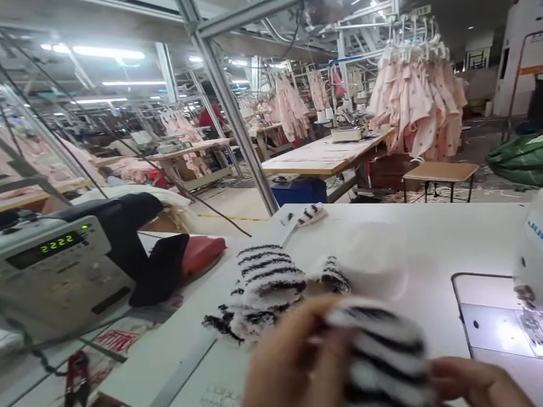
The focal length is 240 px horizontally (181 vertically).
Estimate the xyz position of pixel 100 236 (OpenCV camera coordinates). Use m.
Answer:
(-0.290, 0.074, 0.483)

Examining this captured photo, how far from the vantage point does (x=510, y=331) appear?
0.763 ft

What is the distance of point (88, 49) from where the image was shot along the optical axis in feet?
6.823

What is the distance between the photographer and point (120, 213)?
536 millimetres

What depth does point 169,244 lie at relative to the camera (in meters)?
0.575

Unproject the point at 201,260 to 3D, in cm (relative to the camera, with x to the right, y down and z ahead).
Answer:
(-13.6, 15.4, 53.4)

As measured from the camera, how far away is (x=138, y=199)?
56.6 centimetres

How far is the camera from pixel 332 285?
0.286 m

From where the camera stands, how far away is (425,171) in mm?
1407

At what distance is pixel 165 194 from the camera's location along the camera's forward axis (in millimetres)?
1951

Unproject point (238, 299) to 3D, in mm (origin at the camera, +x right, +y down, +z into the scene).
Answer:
(-32, 136, 274)

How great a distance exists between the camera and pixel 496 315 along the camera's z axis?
254 millimetres
